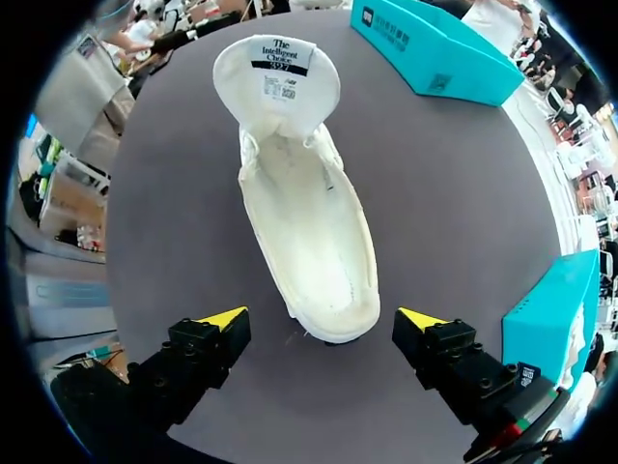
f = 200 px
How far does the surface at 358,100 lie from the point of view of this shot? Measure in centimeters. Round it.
Somewhere near 26 cm.
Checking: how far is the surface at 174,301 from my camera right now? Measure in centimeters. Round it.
Depth: 21 cm.
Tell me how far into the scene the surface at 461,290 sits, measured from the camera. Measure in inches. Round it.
Approximately 9 in.
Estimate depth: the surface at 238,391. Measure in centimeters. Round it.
Approximately 19 cm.
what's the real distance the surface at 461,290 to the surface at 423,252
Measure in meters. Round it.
Just about 0.08 m.
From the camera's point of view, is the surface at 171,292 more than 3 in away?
Yes
